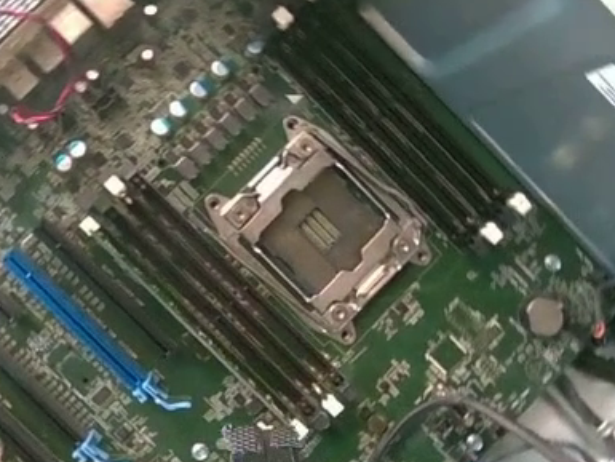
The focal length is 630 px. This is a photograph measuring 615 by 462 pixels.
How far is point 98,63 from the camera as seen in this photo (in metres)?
0.304

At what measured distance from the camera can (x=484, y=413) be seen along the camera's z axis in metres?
0.309

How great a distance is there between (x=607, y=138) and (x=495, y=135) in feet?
0.230

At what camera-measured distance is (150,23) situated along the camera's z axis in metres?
0.308

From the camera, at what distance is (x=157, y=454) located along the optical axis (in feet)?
1.025

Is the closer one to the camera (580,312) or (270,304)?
(270,304)

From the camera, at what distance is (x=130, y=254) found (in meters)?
0.302

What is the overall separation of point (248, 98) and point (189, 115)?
3.1 cm

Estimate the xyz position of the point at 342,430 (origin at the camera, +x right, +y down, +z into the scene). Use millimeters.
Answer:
(17, 102, 329)

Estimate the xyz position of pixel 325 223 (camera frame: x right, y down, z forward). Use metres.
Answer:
(0.008, -0.004, 0.324)

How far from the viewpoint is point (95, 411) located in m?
0.307

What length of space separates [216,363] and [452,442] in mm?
130

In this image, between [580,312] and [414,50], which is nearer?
[414,50]

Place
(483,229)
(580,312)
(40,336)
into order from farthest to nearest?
(580,312) > (483,229) > (40,336)

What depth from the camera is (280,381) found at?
319mm

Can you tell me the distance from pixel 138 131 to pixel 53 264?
0.258ft

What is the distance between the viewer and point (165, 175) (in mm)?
311

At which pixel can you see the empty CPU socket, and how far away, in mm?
[320, 226], 325 mm
